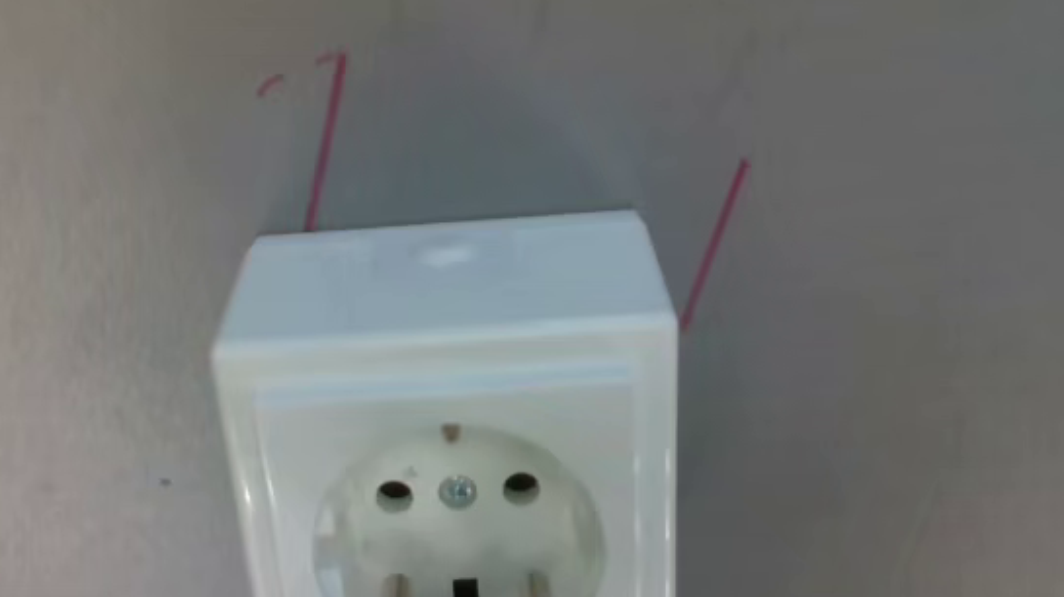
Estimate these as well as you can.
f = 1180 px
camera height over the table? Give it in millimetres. 186mm.
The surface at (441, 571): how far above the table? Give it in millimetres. 34mm.
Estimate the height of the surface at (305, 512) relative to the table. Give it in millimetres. 50mm.
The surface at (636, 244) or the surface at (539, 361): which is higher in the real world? The surface at (539, 361).
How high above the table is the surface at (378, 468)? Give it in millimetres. 34mm.
